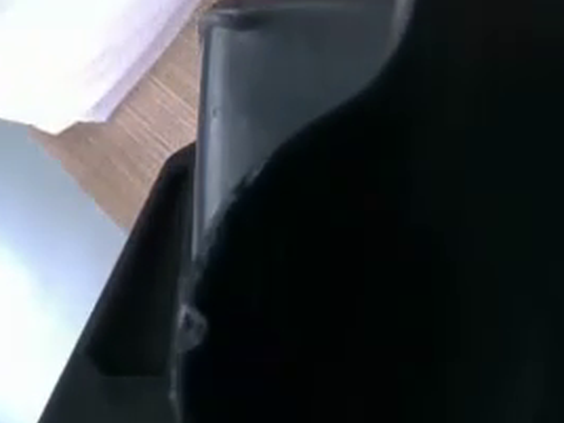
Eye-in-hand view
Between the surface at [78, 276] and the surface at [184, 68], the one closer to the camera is the surface at [184, 68].
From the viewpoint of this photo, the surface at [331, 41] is 7.9cm away.
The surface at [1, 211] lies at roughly 180.8cm from the camera.
